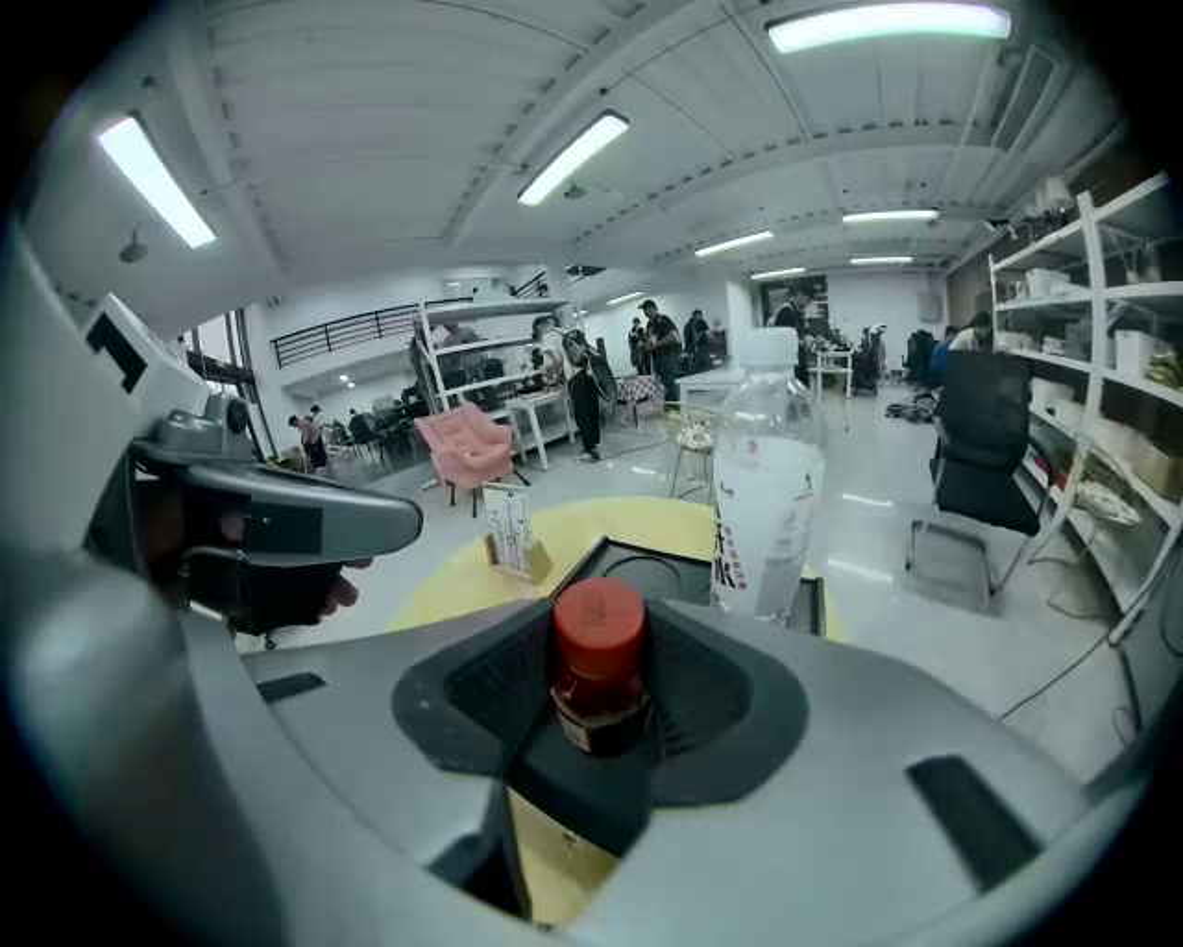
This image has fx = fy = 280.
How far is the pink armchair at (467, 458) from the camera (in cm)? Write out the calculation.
True size ≈ 72.7 cm
Edge pixels: (437, 471), (511, 440)
Apparent size = √((511 − 437)² + (471 − 440)²) = 80 px
Depth = focal length × true size / apparent size = 280 × 72.7 / 80 = 254.4 cm
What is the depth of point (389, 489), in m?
3.243
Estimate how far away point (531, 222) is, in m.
2.854
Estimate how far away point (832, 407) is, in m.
3.204
